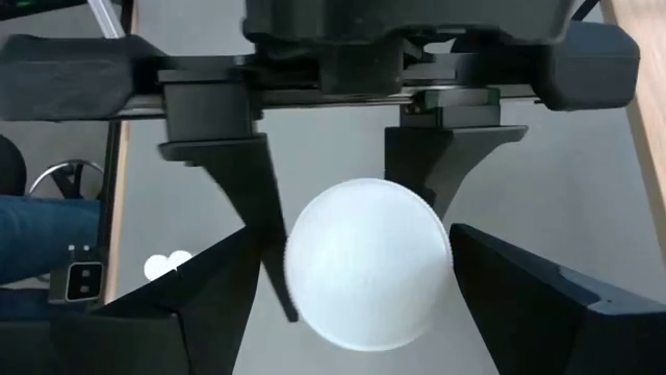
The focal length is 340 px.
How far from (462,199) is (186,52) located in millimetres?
414

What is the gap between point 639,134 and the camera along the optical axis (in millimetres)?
217

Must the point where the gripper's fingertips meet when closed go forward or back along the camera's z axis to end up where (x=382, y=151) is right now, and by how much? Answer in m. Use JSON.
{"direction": "forward", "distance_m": 0.284}

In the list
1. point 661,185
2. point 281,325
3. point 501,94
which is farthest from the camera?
point 281,325

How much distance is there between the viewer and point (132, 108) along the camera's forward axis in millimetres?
89

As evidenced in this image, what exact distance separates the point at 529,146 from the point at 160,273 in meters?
0.411

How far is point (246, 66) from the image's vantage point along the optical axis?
0.096 meters

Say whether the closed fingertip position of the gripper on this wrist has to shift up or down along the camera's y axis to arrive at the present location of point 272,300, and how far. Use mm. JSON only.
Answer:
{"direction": "down", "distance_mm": 108}

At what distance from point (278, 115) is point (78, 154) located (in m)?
1.410

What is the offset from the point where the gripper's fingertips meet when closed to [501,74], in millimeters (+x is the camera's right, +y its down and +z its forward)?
(49, -58, 8)

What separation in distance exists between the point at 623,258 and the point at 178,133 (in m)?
0.409

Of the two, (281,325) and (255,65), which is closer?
(255,65)

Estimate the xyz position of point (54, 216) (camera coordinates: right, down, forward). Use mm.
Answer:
(-548, 58, 669)

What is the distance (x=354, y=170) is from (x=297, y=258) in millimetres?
311

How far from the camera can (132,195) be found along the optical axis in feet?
1.455

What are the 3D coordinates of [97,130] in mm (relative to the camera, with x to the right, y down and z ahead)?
(-989, -239, 1431)

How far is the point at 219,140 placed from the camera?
9.4 cm

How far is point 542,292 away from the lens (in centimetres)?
6.8

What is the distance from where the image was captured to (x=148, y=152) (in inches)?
17.79

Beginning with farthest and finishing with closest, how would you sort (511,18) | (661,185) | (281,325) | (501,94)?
(281,325) → (661,185) → (501,94) → (511,18)

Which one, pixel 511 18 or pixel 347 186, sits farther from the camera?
pixel 347 186

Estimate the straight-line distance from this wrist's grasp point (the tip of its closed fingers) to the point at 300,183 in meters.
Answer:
0.298

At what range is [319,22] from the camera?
6.2cm

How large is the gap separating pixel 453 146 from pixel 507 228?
0.288 meters

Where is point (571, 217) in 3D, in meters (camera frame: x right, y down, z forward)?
(0.246, 0.031, 0.341)

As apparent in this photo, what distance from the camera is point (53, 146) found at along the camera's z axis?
145.6 centimetres

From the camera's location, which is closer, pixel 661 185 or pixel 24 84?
pixel 24 84
